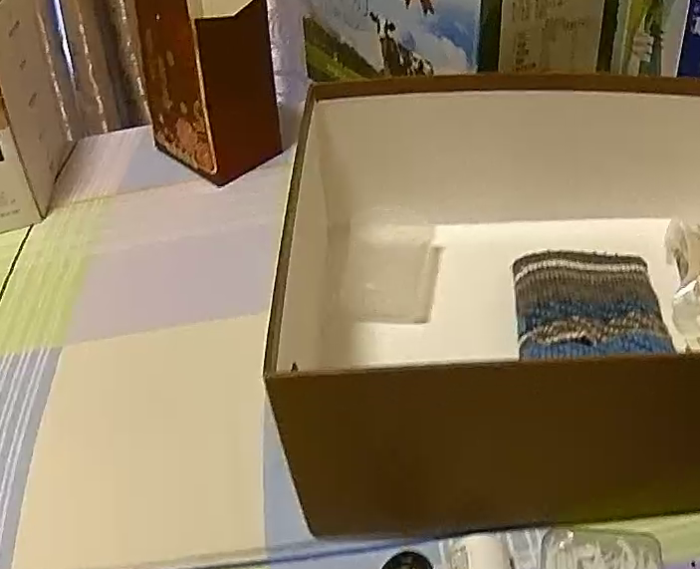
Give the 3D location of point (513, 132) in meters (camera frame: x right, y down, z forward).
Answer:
(0.102, -0.101, 0.470)

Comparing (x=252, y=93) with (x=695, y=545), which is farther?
(x=252, y=93)

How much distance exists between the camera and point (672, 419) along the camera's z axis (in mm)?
283

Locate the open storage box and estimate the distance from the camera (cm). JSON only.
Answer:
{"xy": [606, 427], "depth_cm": 28.7}

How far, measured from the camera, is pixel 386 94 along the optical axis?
1.506ft

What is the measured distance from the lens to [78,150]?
2.206ft

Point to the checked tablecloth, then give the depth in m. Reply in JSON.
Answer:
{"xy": [27, 398], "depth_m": 0.446}

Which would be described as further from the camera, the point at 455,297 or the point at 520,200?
the point at 520,200

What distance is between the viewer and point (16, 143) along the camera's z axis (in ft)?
1.773

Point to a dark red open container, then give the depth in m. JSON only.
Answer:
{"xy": [207, 69], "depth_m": 0.524}

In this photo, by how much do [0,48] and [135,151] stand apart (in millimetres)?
176

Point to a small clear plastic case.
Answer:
(390, 271)

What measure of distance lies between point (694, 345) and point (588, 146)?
151mm

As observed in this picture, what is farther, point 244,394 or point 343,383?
point 244,394

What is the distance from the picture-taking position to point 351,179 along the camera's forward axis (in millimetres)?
499

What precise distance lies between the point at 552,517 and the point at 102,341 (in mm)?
308

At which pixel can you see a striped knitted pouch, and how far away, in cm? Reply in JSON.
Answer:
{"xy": [589, 303], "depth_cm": 41.8}

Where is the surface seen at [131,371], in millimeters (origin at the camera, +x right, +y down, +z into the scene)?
(-138, 50, 453)

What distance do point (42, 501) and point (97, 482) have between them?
0.117 feet

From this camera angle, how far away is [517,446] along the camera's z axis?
29.6cm

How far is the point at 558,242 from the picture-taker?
49.7cm

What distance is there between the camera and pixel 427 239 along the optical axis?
1.676 feet
